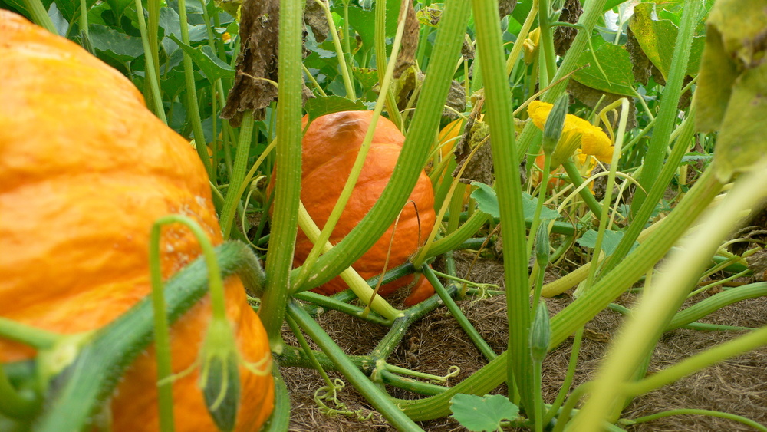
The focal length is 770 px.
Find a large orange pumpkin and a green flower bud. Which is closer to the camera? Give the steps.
Large orange pumpkin: at (374, 176), depth ≈ 106.1 cm
Green flower bud: at (540, 333), depth ≈ 63.1 cm
Depths: 63.1 < 106.1
Closer: green flower bud
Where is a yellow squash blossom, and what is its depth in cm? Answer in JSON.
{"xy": [572, 143], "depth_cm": 85.5}
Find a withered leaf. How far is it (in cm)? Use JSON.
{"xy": [482, 154], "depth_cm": 92.0}
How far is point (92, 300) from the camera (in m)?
0.56
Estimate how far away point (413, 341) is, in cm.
98.9
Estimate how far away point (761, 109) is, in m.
0.52
